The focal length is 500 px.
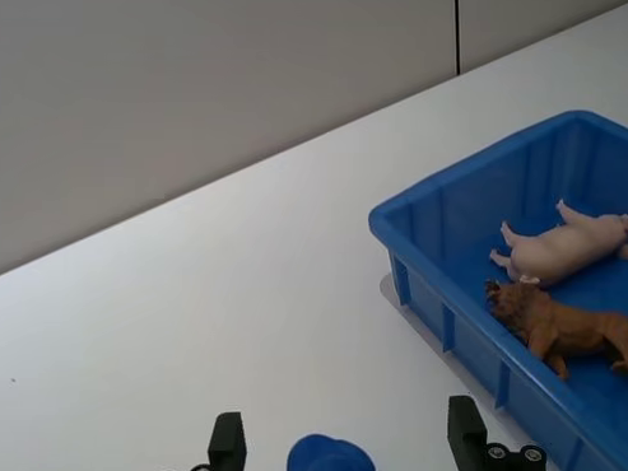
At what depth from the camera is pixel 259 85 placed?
0.479m

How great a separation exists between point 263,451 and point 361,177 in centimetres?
25.5

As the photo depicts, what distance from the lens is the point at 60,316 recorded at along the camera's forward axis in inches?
15.28

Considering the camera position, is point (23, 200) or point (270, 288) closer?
point (270, 288)

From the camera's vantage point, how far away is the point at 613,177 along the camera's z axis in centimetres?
32.9

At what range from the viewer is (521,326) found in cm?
27.2

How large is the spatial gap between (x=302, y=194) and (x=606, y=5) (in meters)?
0.473

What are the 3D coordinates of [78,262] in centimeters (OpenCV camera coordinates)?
(-20.1, 2.4, 43.2)

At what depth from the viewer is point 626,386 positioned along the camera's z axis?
10.12 inches

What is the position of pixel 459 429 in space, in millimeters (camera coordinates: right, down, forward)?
(47, 63, 158)

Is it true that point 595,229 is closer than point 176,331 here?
Yes

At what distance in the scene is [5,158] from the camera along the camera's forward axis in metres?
0.413

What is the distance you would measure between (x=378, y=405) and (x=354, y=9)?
0.367 m

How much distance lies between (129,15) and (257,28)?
0.108 metres

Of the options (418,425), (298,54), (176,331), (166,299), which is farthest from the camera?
(298,54)

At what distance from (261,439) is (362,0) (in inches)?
15.63

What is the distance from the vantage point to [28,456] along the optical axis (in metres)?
0.305

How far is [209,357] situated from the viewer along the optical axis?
13.25 inches

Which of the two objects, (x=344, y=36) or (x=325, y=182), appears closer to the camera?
(x=325, y=182)

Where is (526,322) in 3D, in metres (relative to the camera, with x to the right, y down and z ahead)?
(0.118, 0.048, 0.272)

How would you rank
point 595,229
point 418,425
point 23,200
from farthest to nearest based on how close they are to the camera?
point 23,200
point 595,229
point 418,425

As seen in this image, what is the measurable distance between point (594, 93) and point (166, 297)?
1.442 ft

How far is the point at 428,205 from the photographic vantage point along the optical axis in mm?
313
